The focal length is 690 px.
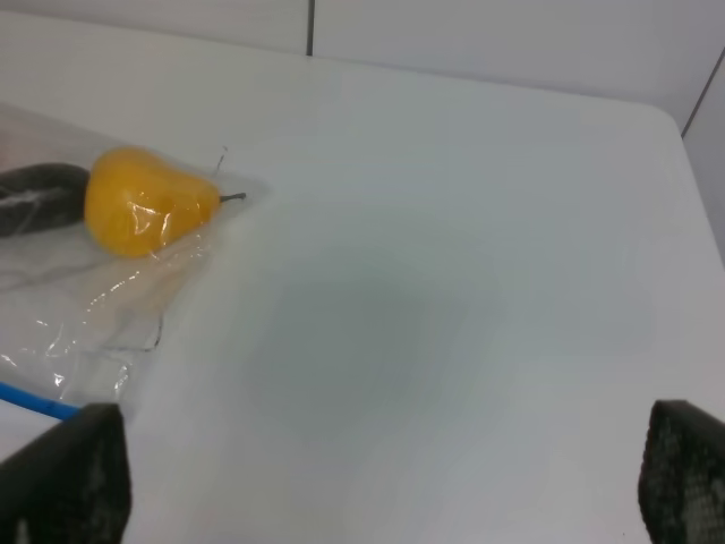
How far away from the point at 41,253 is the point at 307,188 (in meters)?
0.203

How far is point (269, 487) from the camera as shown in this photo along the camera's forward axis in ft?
1.293

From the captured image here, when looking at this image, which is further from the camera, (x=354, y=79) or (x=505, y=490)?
(x=354, y=79)

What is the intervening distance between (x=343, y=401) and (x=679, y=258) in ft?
0.998

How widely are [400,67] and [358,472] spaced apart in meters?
0.445

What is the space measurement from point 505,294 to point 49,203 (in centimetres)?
33.8

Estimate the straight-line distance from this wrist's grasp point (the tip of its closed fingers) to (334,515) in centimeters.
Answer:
28.8

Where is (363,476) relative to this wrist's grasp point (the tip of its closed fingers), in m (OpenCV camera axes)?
(-0.004, 0.089, 0.284)

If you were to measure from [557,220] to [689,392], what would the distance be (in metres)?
0.171

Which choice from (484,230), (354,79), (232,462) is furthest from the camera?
(354,79)

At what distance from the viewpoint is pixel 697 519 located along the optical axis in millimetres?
110

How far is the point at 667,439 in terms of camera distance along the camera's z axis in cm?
12.1

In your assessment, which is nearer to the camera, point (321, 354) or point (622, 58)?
point (321, 354)

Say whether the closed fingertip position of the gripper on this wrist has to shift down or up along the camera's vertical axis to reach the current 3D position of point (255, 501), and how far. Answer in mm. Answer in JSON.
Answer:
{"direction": "down", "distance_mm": 98}

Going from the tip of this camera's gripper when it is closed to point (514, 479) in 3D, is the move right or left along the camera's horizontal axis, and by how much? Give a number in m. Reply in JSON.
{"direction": "right", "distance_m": 0.087}

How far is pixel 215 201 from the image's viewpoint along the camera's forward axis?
514 mm

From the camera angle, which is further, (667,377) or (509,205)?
(509,205)

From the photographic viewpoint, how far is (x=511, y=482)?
412mm

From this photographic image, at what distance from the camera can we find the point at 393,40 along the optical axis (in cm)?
68.6

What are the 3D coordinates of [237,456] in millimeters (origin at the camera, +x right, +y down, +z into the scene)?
(-75, 107, 405)

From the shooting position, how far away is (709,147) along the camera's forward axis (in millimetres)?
734

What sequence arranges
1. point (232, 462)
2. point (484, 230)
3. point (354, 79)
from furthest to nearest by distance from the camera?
point (354, 79) > point (484, 230) > point (232, 462)

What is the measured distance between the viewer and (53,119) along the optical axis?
0.586 meters

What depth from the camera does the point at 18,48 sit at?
651mm

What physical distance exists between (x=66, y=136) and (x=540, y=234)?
0.396 m

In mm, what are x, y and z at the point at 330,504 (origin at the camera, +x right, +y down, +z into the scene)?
(-20, 131, 391)

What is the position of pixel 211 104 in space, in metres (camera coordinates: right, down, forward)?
(-0.139, -0.152, 0.626)
